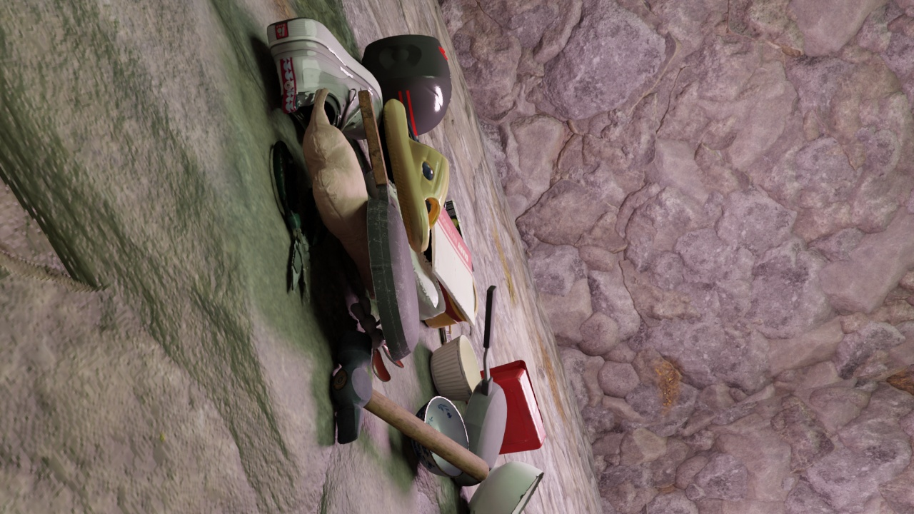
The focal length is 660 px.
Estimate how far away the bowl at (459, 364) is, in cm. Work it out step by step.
Edges: (461, 335), (461, 401)
Real size across the view ≈ 11.5 cm
Apparent size = 401 − 335 = 66 px
Distance from the camera = focal length × real size / apparent size = 660 × 11.5 / 66 = 115.0 cm
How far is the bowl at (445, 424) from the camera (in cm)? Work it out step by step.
Edges: (440, 396), (440, 475)
Real size across the view ≈ 11.3 cm
Apparent size = 475 − 396 = 79 px
Distance from the camera = focal length × real size / apparent size = 660 × 11.3 / 79 = 94.4 cm
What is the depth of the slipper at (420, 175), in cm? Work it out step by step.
Edges: (393, 99), (424, 251)
Real size across the view ≈ 22.8 cm
Apparent size = √((424 − 393)² + (251 − 99)²) = 155 px
Distance from the camera = focal length × real size / apparent size = 660 × 22.8 / 155 = 97.1 cm
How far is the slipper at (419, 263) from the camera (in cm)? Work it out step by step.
Edges: (371, 172), (431, 318)
Real size across the view ≈ 24.1 cm
Apparent size = √((431 − 371)² + (318 − 172)²) = 158 px
Distance from the camera = focal length × real size / apparent size = 660 × 24.1 / 158 = 100.7 cm
